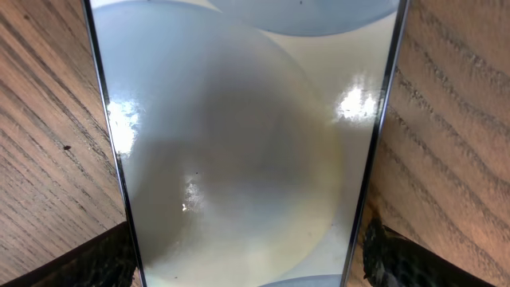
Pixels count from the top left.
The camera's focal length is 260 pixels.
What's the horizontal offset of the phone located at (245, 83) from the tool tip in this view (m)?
left: 0.002
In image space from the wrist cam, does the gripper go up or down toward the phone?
up
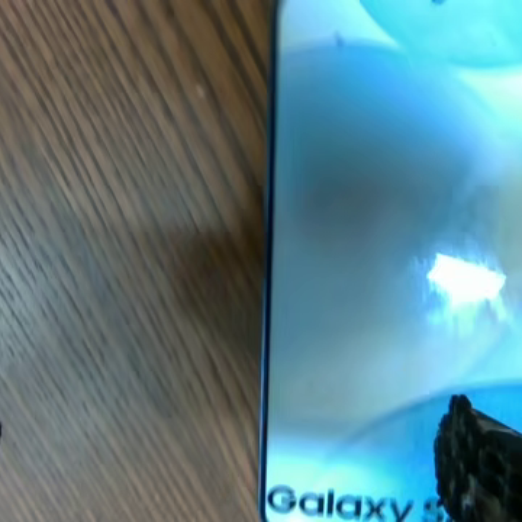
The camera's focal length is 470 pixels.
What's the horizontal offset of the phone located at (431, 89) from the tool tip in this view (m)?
right: 0.051
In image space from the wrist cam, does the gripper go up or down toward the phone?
up
